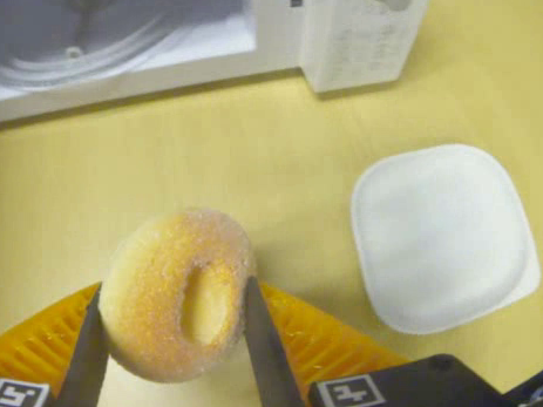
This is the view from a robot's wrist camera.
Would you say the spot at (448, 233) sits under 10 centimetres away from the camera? no
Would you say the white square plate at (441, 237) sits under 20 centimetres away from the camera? no
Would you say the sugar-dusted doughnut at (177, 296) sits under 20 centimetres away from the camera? yes
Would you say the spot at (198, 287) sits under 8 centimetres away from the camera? no
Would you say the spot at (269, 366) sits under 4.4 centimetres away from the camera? no
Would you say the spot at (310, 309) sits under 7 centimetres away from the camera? no
